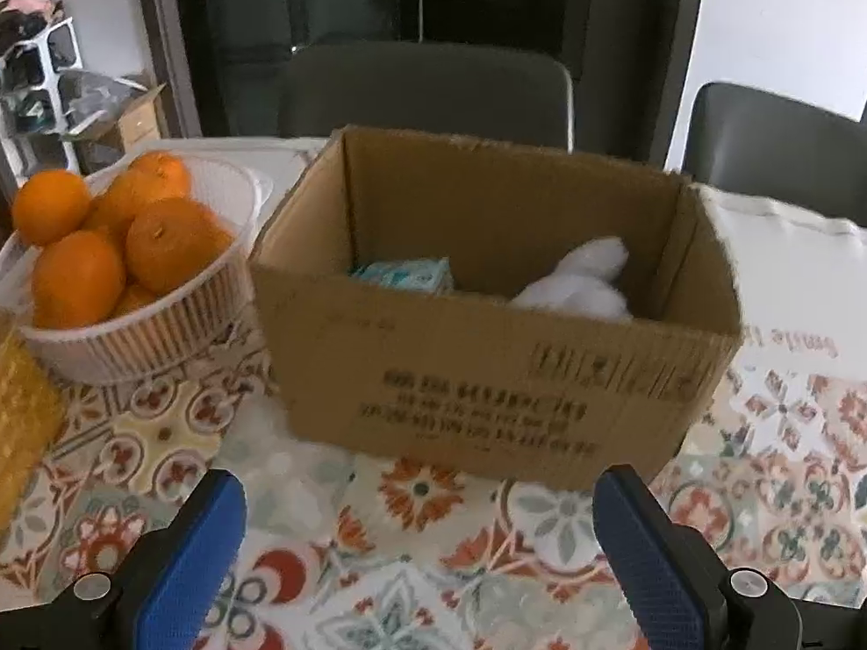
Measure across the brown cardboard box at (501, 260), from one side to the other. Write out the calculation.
Actual span ~ 20.4 cm
Edges: (468, 473), (519, 145)
Span in the image = sqrt((519 - 468)**2 + (473 - 145)**2) = 332 px
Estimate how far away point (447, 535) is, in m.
0.302
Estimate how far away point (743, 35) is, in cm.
105.7
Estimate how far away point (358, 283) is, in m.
0.229
